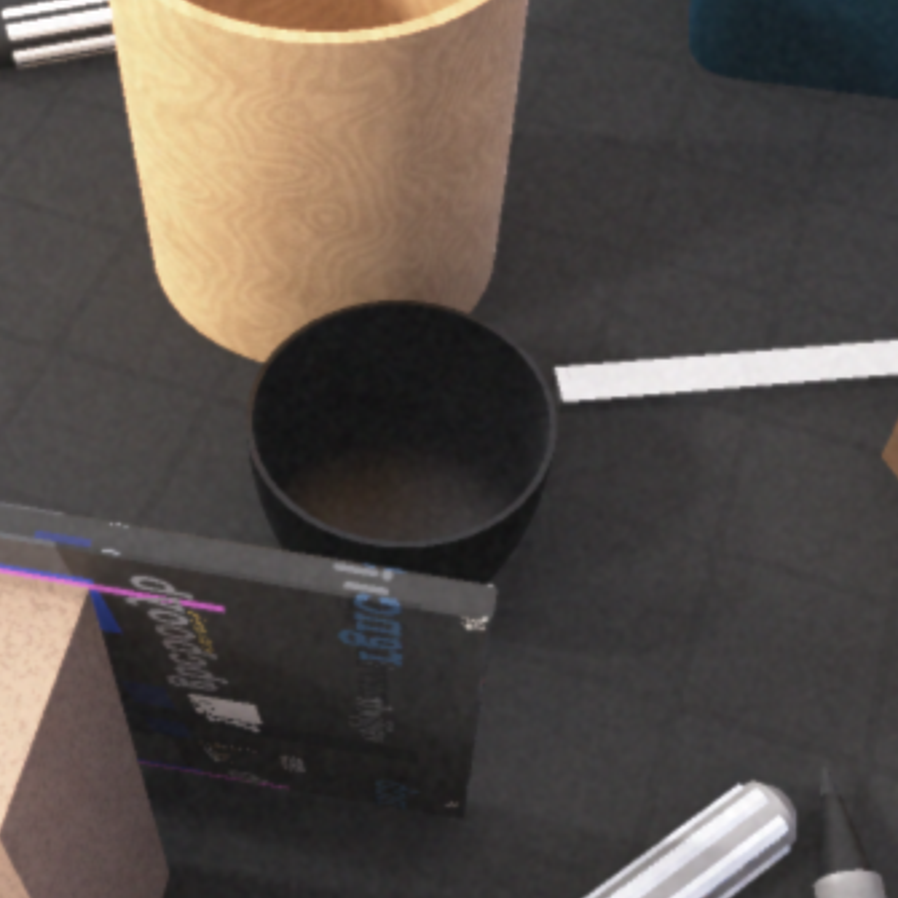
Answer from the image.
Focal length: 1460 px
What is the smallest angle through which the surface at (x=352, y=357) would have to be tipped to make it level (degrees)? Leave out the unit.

84

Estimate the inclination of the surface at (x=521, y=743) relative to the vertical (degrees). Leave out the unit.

90

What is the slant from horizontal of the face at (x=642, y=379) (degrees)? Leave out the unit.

1

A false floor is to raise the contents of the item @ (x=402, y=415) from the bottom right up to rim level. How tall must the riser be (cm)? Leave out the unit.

3

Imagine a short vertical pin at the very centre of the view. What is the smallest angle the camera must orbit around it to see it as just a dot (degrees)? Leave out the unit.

36

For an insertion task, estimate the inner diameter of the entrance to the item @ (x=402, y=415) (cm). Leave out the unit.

6

